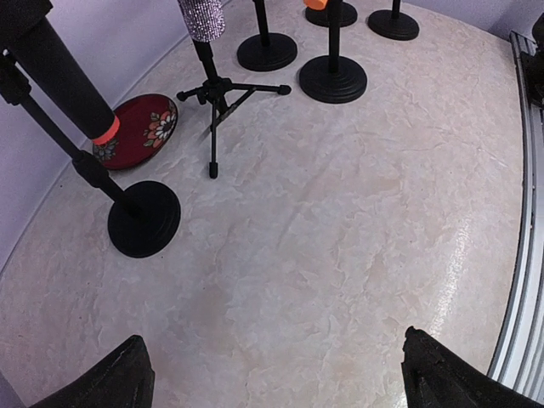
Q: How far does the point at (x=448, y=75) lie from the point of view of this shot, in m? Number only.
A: 0.453
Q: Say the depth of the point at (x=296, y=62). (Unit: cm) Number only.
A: 49.6
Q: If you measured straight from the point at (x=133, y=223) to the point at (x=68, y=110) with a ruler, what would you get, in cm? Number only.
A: 20.0
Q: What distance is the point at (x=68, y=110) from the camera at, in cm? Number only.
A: 19.3
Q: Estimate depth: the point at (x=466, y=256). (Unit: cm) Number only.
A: 31.2
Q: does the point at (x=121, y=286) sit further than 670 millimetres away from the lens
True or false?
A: False
